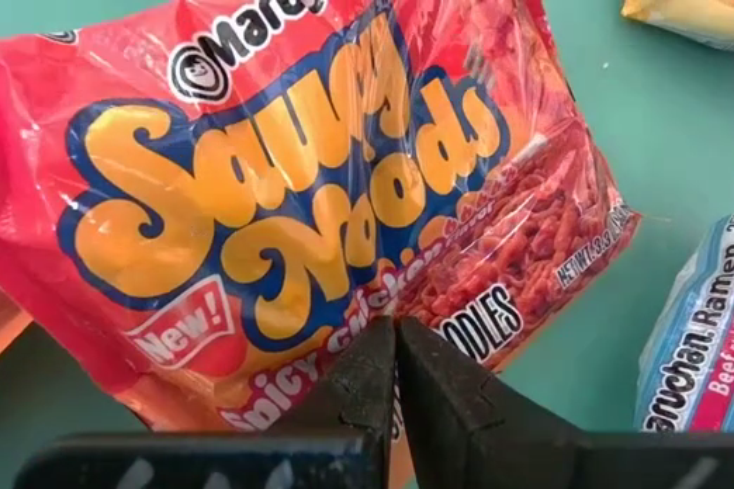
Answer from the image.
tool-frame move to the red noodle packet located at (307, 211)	Left 1.8 cm, up 3.5 cm, back 1.4 cm
